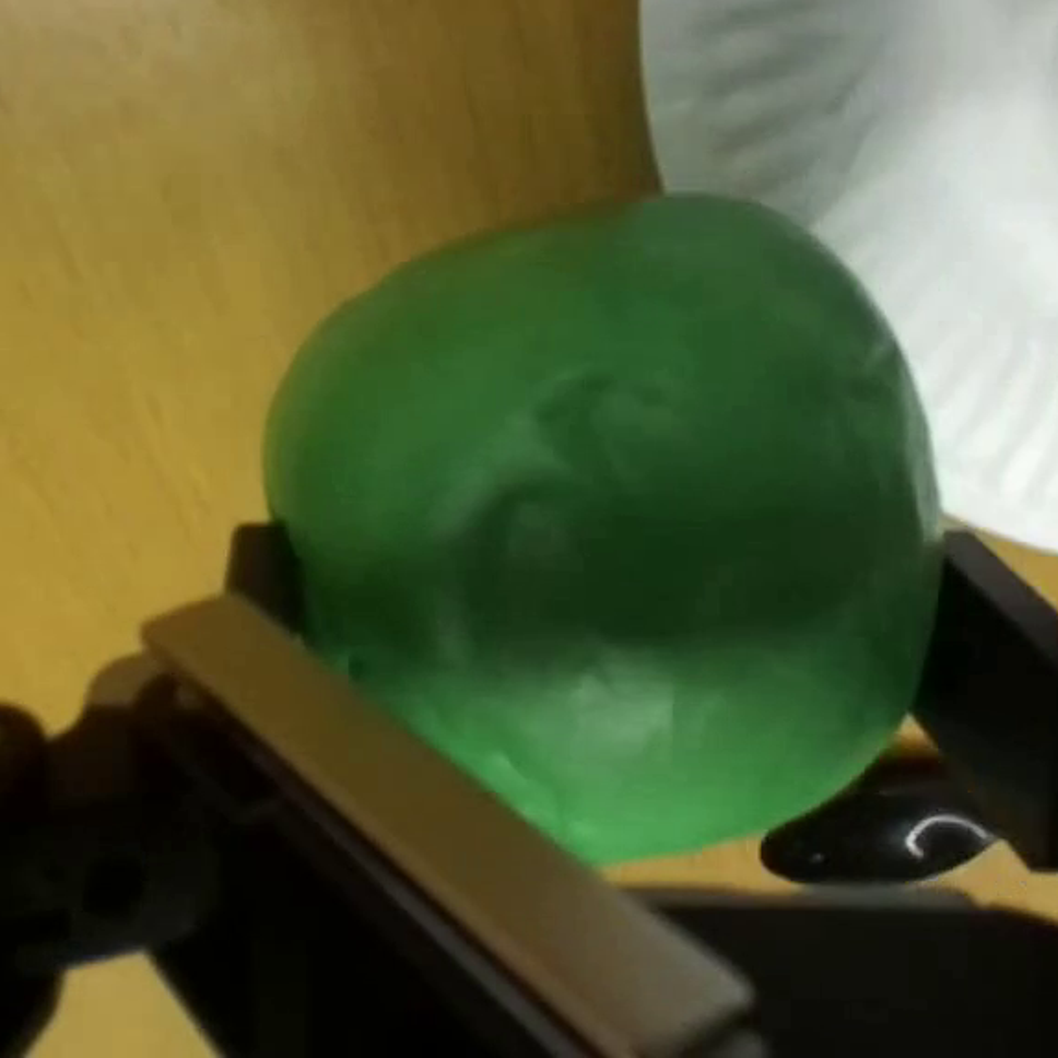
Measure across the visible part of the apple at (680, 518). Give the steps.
Physical size ≈ 6.9 cm
Edges: (303, 619), (929, 453)
Size in pixels = √((929 - 303)² + (619 - 453)²) = 648 px
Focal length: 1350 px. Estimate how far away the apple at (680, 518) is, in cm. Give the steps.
Depth = focal length × physical size / size in pixels = 1350 × 6.9 / 648 = 14.4 cm
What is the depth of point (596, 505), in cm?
13.2
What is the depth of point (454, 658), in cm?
13.5
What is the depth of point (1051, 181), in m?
0.21
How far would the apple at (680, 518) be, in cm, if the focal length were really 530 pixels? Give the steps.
Depth = focal length × physical size / size in pixels = 530 × 6.9 / 648 = 5.6 cm
